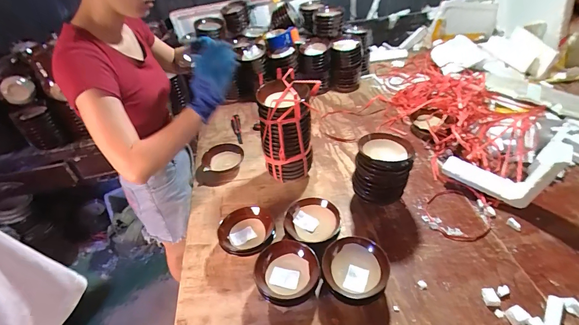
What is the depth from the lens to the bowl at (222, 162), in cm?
119.6
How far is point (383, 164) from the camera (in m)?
0.903
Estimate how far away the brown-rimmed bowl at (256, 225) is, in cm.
92.4
